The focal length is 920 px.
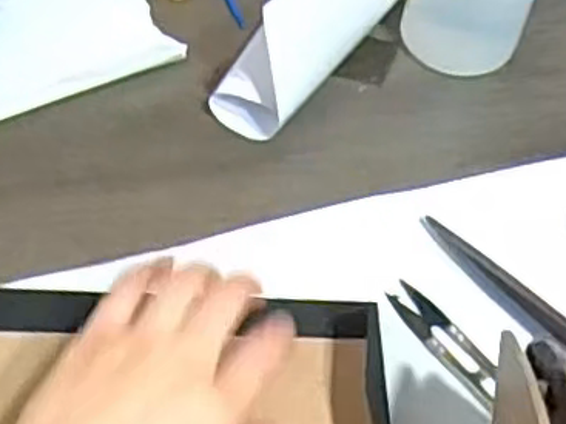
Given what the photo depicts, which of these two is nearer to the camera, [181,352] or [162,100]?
[181,352]

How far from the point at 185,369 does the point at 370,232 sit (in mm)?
187

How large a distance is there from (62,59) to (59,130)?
5.7 centimetres

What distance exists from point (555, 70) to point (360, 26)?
0.464 ft

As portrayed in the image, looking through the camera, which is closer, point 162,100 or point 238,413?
point 238,413

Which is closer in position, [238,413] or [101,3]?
[238,413]

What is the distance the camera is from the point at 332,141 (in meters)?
0.578

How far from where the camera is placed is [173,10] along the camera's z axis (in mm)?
619

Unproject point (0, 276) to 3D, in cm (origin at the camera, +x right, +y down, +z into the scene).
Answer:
(-15.3, 3.5, 48.8)

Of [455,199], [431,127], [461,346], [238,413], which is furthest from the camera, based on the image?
[431,127]

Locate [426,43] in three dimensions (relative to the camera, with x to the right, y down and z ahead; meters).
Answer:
(0.093, -0.109, 0.604)

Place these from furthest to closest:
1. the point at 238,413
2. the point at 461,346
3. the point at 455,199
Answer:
the point at 455,199, the point at 461,346, the point at 238,413

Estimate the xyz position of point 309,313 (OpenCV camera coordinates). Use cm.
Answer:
(1.3, 5.2, 47.3)

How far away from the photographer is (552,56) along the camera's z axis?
0.627 m

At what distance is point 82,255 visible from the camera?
1.635ft

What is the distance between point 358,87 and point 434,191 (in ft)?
0.314

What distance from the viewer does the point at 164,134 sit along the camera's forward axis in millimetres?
560

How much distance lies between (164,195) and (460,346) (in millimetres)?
186

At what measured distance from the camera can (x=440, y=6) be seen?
585 mm

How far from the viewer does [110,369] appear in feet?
1.180

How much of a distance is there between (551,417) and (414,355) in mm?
147

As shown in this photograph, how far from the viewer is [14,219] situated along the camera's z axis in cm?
51.0

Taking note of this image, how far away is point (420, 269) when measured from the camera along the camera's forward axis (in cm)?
51.2
